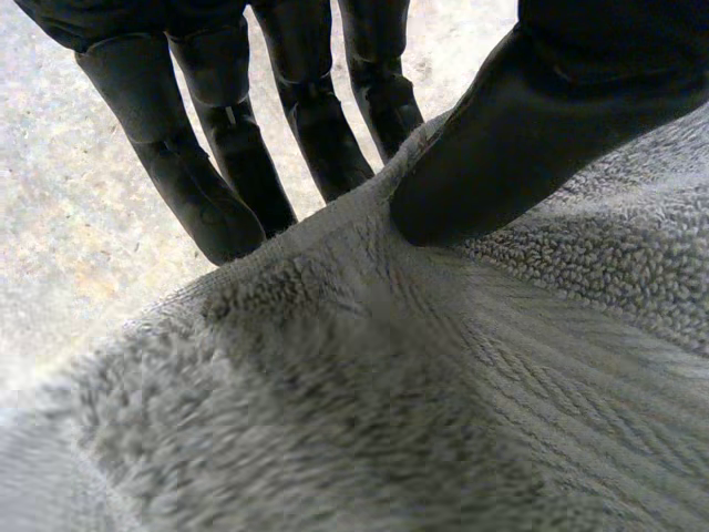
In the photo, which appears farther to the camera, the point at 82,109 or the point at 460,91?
the point at 460,91

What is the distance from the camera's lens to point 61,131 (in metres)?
0.46

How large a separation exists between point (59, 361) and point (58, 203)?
0.572ft

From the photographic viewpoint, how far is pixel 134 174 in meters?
0.49

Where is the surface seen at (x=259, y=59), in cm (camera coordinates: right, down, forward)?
(-11.9, -26.2, 53.8)

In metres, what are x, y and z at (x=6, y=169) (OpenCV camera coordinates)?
(-0.358, -0.103, 0.441)

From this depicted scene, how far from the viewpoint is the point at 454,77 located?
0.67 m

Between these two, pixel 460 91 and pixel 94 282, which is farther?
pixel 460 91

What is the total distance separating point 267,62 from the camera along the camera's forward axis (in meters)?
0.54

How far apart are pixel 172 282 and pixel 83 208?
0.402 ft

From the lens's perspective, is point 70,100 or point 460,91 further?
point 460,91

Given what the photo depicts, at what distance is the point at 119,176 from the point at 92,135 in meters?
0.05

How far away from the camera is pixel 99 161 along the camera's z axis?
47.6 cm

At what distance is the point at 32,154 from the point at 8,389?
25.1 cm

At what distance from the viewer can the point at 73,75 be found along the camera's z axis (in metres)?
0.46

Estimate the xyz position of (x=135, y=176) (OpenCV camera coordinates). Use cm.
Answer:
(-25.1, -10.6, 49.3)

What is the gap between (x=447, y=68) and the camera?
658mm

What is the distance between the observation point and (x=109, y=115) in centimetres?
47.6

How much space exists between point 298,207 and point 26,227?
301 millimetres

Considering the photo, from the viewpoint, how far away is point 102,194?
48.0 cm

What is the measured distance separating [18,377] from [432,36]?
689 millimetres
